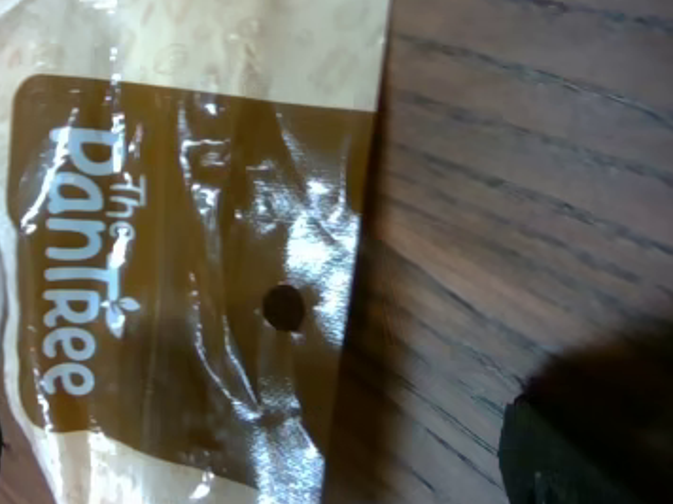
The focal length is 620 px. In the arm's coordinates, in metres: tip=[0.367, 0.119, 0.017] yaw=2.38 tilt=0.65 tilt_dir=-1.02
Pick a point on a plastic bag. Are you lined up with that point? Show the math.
Plastic bag: pixel (140, 119)
Going straight down, the gripper lands at: (297, 388)
Gap right in the picture ≈ -0.029 m
Gap up in the picture ≈ 0.043 m
Picture right, in the arm's axes = (cos(yaw), sin(yaw)) = (cos(2.38), sin(2.38)) = (-0.724, 0.690)
Picture up, in the arm's axes = (-sin(yaw), cos(yaw)) = (-0.690, -0.724)
Move = gap right × picture right + gap up × picture up = -0.029 × (-0.724, 0.690) + 0.043 × (-0.690, -0.724) = (-0.009, -0.051) m
New position = tip + move = (0.367, 0.119) + (-0.009, -0.051) = (0.358, 0.068) m
Distance to move = √((-0.009)² + (-0.051)²) = 0.052 m
Lined up (within 0.02 m)? 0.052 ≥ 0.02, so no
